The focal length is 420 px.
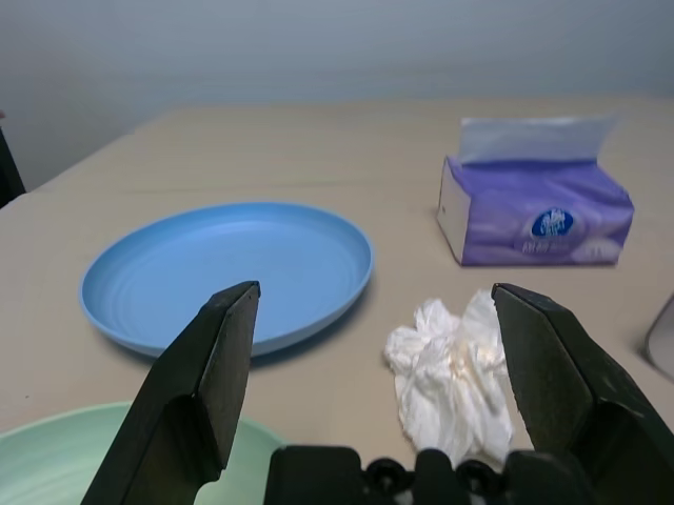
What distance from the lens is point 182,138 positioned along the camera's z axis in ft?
2.336

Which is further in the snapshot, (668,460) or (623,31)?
(623,31)

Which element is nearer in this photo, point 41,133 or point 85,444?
point 85,444

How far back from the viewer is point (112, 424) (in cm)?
17.7

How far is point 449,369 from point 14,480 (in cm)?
18.3

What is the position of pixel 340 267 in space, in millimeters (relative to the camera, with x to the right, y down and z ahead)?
(2, 10, 285)

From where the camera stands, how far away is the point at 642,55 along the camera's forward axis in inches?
42.01

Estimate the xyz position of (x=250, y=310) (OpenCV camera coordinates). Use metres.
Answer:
(-0.023, 0.015, 0.109)

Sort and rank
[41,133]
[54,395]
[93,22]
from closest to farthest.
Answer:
[54,395] → [93,22] → [41,133]

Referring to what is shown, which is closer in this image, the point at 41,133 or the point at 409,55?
the point at 409,55

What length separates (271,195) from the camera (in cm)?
44.8

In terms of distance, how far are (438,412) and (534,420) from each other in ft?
0.303

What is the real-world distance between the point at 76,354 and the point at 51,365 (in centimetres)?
1.3

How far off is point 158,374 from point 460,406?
133 millimetres

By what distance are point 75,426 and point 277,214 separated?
21.5cm

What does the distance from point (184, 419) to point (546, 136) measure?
0.965ft

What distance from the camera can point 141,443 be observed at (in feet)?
0.212

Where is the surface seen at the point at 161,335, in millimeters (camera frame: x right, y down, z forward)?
(-98, 46, 230)

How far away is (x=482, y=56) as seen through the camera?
1.082 metres

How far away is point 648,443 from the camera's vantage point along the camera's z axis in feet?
0.214

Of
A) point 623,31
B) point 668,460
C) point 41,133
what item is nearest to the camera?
point 668,460

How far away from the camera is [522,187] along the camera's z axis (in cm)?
29.0

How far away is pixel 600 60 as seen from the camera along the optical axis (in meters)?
1.072
